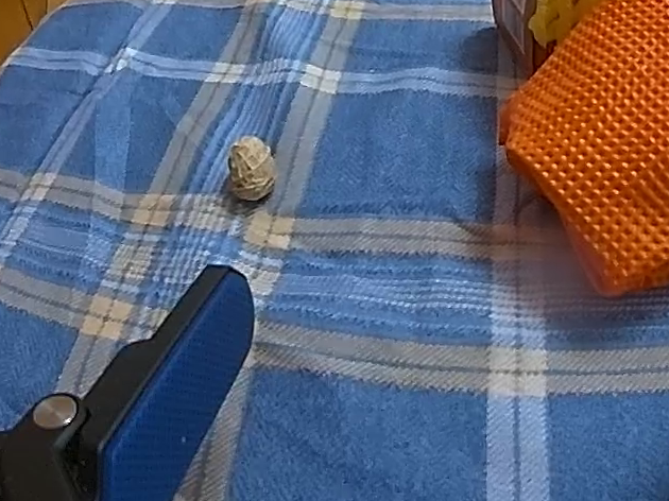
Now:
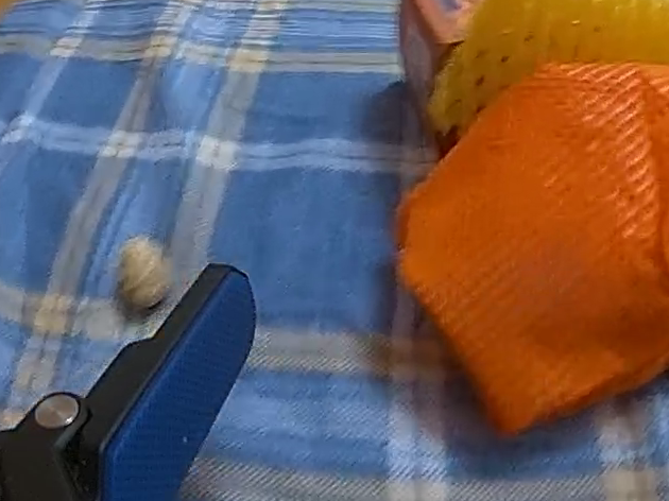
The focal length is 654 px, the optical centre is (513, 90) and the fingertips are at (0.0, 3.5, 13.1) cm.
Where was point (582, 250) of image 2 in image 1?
out of view
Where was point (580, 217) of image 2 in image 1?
out of view
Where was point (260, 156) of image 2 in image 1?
[363, 82]
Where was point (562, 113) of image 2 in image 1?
[652, 14]
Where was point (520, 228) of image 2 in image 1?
[617, 107]
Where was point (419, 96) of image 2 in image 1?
[513, 30]
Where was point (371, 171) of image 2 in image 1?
[468, 94]
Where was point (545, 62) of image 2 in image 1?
out of view
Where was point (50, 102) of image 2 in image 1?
[153, 39]
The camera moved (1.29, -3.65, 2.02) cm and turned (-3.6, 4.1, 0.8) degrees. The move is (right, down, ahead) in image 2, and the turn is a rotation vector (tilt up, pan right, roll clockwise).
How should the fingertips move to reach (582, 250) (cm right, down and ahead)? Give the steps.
Same point in image 1: out of view, so can't triangulate
Depth ≈ 13.3 cm
Right of the camera = (x - centre x) * depth / focal length = (582 - 513) * 13.3 / 654 = 1.4 cm
Down from the camera = (y - centre y) * depth / focal length = (250 - 90) * 13.3 / 654 = 3.3 cm
From the fingertips = (right, down, depth) - fingertips = (1.4, 3.3, 13.3) - (0.0, 3.5, 13.1) = (1.4, -0.2, 0.2) cm
Between the fingers? yes
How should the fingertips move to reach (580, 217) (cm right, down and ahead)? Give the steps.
Same point in image 1: out of view, so can't triangulate
Depth ≈ 13.7 cm
Right of the camera = (x - centre x) * depth / focal length = (580 - 513) * 13.7 / 654 = 1.4 cm
Down from the camera = (y - centre y) * depth / focal length = (217 - 90) * 13.7 / 654 = 2.7 cm
From the fingertips = (right, down, depth) - fingertips = (1.4, 2.7, 13.7) - (0.0, 3.5, 13.1) = (1.4, -0.8, 0.6) cm
Between the fingers? maybe
